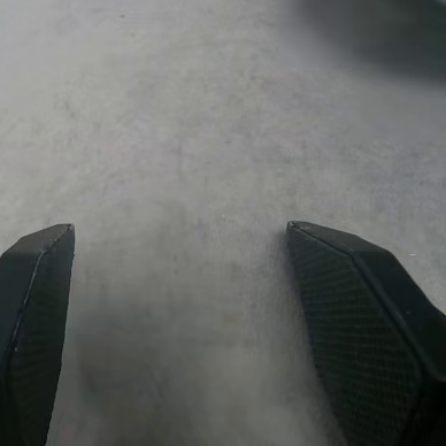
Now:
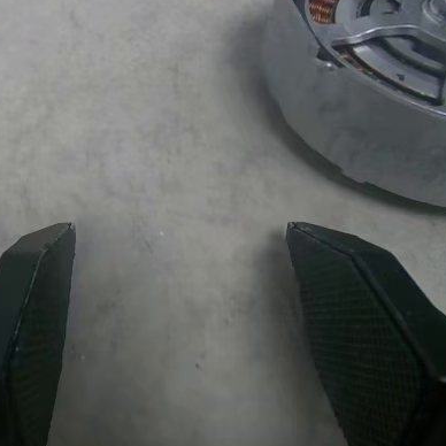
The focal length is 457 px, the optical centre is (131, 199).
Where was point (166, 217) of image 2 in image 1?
[165, 234]
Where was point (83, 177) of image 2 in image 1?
[91, 211]
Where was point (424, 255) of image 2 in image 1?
[417, 232]
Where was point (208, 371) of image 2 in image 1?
[211, 367]
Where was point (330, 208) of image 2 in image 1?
[319, 202]
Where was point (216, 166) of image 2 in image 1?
[209, 180]
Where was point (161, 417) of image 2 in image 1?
[170, 413]
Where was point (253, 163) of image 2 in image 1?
[243, 172]
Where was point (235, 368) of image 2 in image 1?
[235, 361]
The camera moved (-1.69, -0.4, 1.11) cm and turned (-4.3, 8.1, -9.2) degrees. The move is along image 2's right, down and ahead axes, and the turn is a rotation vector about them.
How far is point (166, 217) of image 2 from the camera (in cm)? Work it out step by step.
Match in image 1: (165, 234)
Lens distortion: small
With the camera's turn undone = (165, 234) rotated by (4.3, -8.1, 9.2) degrees = (97, 200)
Parallax in x = 97 - 166 = -69 px
Pixels from centre = 97 - 131 = -34 px
Depth = (focal length × move right - pixels from centre × move ahead) / parallax = (457 × (-1.69) - (-34) × 1.11) / (-69) = (-772.33 - (-37.74)) / (-69) = -734.59 / (-69) = 10.6 cm
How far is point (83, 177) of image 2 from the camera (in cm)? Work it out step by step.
Match in image 1: (91, 211)
Lens distortion: small
With the camera's turn undone = (91, 211) rotated by (4.3, -8.1, 9.2) degrees = (26, 165)
Parallax in x = 26 - 83 = -57 px
Pixels from centre = 26 - 131 = -105 px
Depth = (focal length × move right - pixels from centre × move ahead) / parallax = (457 × (-1.69) - (-105) × 1.11) / (-57) = (-772.33 - (-116.55)) / (-57) = -655.78 / (-57) = 11.5 cm
